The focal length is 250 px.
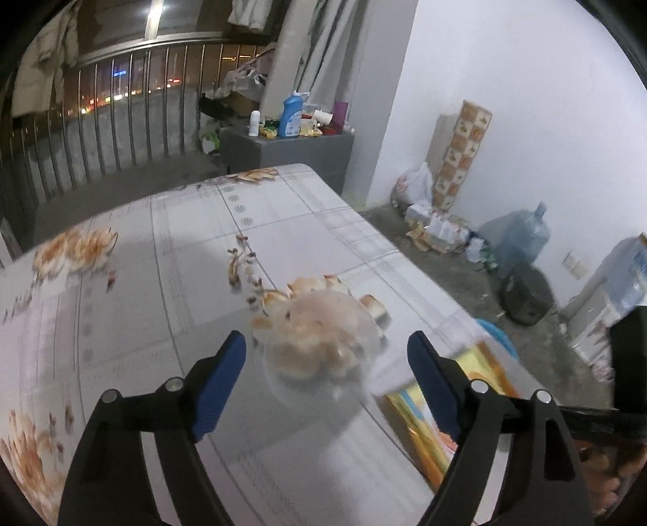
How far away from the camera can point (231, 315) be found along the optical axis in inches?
7.22

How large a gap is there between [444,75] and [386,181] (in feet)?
2.62

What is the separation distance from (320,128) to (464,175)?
2.968 ft

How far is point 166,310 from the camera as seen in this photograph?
17.3cm

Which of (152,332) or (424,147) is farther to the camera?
(424,147)

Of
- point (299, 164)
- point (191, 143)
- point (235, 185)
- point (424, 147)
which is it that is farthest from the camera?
point (191, 143)

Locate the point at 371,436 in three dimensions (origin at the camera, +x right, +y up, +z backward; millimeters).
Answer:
(31, -104, -133)

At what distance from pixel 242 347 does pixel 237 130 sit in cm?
104.6

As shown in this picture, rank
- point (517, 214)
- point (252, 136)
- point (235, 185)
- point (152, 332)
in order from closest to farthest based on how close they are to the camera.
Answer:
1. point (152, 332)
2. point (235, 185)
3. point (252, 136)
4. point (517, 214)

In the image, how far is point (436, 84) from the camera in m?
1.01

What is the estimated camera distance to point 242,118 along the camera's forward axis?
4.012 ft

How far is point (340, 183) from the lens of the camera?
1.25 m

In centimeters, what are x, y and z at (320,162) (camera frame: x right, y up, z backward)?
(-1.2, 49.7, -104.3)

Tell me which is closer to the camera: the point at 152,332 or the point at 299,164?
the point at 152,332

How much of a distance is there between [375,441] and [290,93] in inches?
53.24

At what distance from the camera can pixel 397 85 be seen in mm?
896

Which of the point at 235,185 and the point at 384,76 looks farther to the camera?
the point at 384,76

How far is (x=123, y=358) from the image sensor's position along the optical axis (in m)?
0.13

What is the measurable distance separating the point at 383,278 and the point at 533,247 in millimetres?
1313

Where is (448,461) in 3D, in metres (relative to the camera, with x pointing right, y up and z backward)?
(0.086, -0.129, -0.118)

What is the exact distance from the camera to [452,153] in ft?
3.93

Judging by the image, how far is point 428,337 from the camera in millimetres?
199

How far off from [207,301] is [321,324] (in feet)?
0.31
